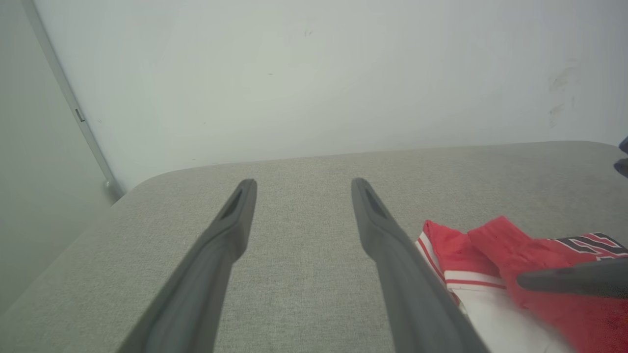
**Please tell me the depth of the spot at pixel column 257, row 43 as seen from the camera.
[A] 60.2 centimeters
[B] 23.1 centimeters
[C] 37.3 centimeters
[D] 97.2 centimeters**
A

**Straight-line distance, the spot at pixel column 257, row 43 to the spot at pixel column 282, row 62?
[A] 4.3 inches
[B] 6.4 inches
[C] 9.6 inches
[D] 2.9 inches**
D

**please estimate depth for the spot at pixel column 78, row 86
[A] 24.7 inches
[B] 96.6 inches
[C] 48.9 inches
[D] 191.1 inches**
A

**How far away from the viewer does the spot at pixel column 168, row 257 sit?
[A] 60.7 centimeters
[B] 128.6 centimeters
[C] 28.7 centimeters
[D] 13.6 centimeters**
C

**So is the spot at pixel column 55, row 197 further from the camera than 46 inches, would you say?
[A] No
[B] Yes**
A

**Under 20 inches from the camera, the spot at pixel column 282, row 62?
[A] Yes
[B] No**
B

